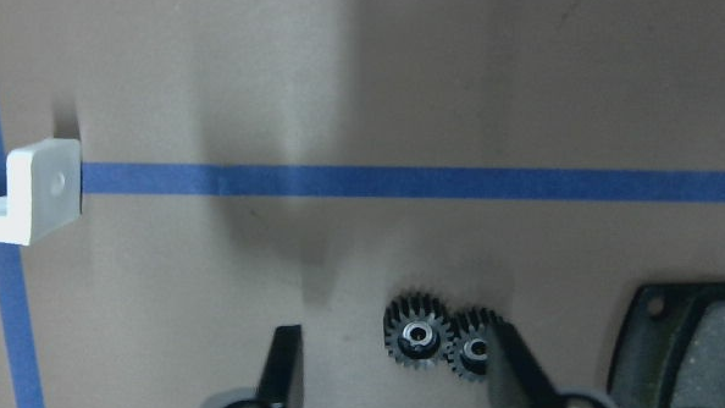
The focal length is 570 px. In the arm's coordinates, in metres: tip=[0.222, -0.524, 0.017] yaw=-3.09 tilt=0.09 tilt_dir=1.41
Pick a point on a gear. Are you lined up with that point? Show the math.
Gear: pixel (418, 334)
Going straight down, the gripper lands at: (390, 321)
Gap right in the picture ≈ 0.009 m
Gap up in the picture ≈ -0.005 m
Picture right, in the arm's axes = (cos(yaw), sin(yaw)) = (cos(-3.09), sin(-3.09)) = (-0.999, -0.052)
Picture up, in the arm's axes = (-sin(yaw), cos(yaw)) = (0.052, -0.999)
Move = gap right * picture right + gap up * picture up = 0.009 * (-0.999, -0.052) + (-0.005) * (0.052, -0.999) = (-0.009, 0.005) m
Target = tip + move = (0.222, -0.524) + (-0.009, 0.005) = (0.213, -0.519) m
Length of the move = sqrt((-0.009)^2 + 0.005^2) = 0.010 m
Lined up (within 0.02 m)? 0.010 < 0.02, so yes
